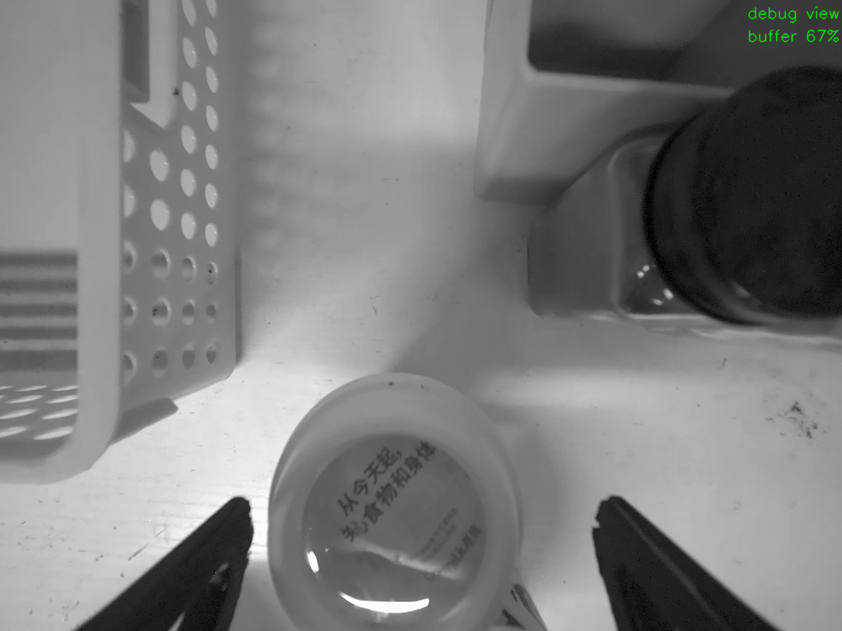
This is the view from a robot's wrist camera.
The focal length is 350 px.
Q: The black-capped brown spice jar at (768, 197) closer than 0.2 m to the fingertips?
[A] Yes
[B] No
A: A
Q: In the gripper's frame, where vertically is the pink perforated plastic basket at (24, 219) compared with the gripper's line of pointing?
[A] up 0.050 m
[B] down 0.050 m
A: A
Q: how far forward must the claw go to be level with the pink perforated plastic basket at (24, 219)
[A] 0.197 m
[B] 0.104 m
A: B
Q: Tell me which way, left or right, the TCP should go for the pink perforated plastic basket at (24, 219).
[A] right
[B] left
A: B
